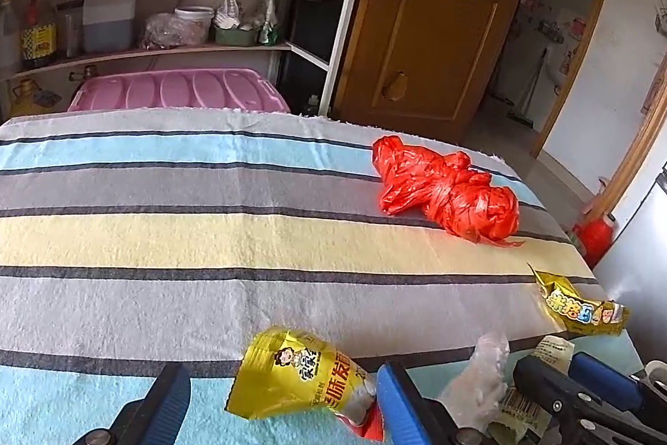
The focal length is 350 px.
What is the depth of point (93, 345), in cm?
13.5
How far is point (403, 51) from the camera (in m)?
1.000
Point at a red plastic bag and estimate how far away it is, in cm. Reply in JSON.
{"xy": [458, 197], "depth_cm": 20.3}
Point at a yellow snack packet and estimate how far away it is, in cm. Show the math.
Pixel: (288, 371)
Endpoints: (300, 410), (304, 331)
Size in pixels = √((304 − 300)² + (410 − 331)²) = 79 px
Real size ≈ 3.0 cm
Distance = focal length × real size / size in pixels = 350 × 3.0 / 79 = 13.3 cm
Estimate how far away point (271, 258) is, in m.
0.186
